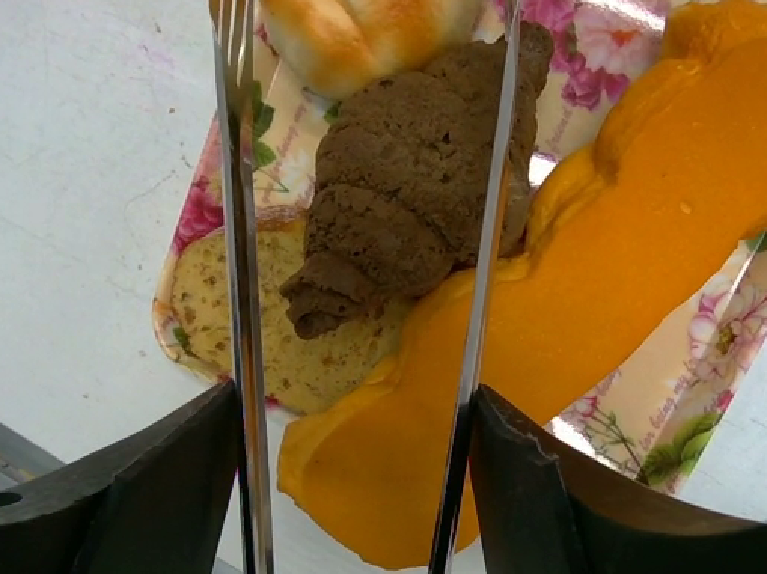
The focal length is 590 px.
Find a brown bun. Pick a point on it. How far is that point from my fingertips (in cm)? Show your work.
Where the fingertips would meet: pixel (353, 398), depth ~ 14.9 cm
Brown bun: pixel (350, 23), depth ~ 18.3 cm
Ahead = object depth - fingertip depth = 18.3 - 14.9 = 3.4 cm
Right of the fingertips ~ -0.3 cm
Down from the fingertips ~ -11.3 cm
Total distance = sqrt(ahead**2 + right**2 + down**2) = sqrt(3.4**2 + (-0.3)**2 + (-11.3)**2) = 11.8 cm
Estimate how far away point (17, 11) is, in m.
0.263
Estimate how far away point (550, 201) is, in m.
0.187
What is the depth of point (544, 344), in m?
0.186
